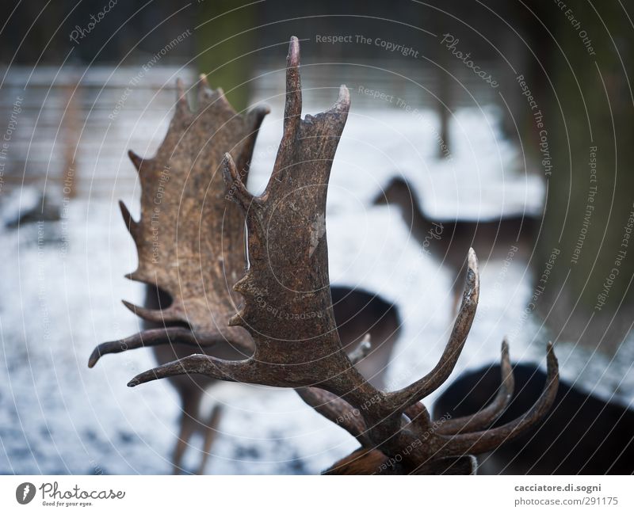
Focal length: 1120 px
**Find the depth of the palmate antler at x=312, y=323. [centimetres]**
147.7

